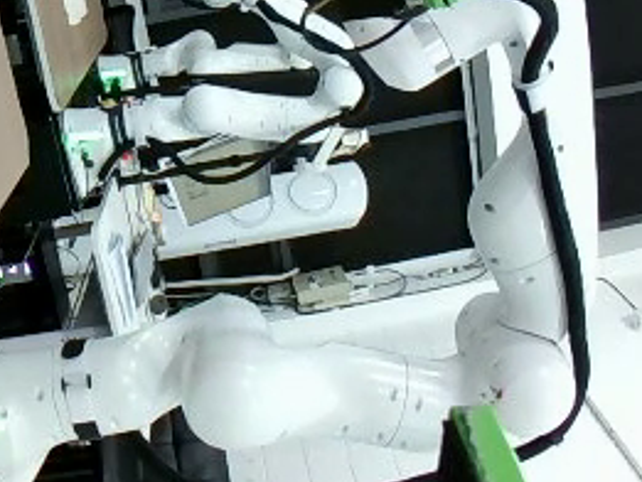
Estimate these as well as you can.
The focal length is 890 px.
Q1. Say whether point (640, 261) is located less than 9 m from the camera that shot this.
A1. yes

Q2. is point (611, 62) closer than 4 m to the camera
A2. no

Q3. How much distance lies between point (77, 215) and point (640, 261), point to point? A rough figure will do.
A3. about 4.0 m

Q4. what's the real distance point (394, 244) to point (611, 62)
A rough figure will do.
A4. about 1.7 m

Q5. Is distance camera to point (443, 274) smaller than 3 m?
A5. no

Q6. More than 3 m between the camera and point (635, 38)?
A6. yes

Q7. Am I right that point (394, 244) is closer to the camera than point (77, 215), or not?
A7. no

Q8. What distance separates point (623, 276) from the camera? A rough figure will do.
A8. about 5.1 m

